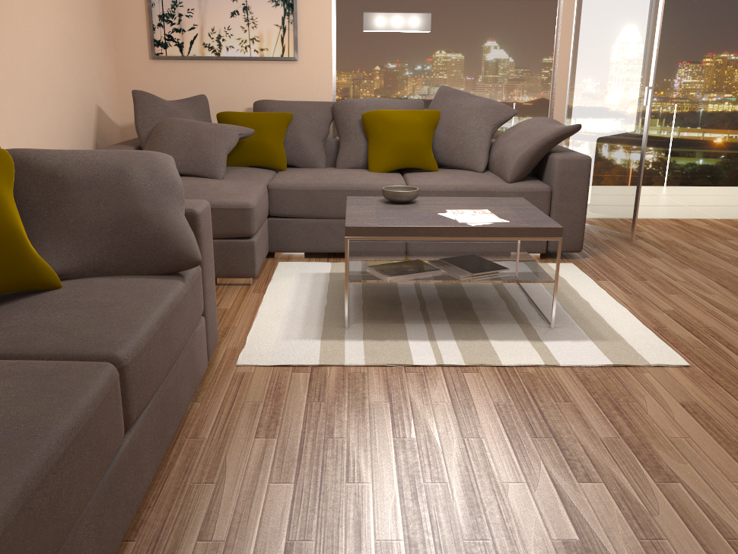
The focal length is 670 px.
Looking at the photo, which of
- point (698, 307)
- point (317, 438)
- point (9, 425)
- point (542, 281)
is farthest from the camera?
point (698, 307)

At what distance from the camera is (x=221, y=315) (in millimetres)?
3759

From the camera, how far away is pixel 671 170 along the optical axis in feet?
31.9

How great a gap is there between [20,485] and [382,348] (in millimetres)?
2146

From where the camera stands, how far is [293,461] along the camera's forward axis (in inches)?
92.9

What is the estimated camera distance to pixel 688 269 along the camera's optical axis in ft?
15.5

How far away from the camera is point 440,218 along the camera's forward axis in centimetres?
360

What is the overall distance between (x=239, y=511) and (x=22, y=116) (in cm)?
327

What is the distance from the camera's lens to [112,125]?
5.80 meters

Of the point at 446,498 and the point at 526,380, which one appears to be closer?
the point at 446,498

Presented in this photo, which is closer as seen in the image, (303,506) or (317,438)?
(303,506)

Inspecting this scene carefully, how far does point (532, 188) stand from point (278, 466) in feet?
10.3

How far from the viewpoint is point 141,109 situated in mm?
5074

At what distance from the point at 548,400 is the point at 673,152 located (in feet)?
26.4

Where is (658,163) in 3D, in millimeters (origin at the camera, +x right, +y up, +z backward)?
(4180, 1632, -9751)

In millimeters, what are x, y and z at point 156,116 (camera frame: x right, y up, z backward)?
(-1606, 1215, -5080)

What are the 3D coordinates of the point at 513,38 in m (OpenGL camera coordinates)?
(1.27, 2.09, -5.90)

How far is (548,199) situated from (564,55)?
6.00 feet

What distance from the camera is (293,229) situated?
483cm

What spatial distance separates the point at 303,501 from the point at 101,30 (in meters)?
4.80

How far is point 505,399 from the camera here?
2828 mm

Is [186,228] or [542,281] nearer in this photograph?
[186,228]

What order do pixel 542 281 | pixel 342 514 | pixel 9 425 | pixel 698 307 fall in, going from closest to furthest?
pixel 9 425
pixel 342 514
pixel 542 281
pixel 698 307
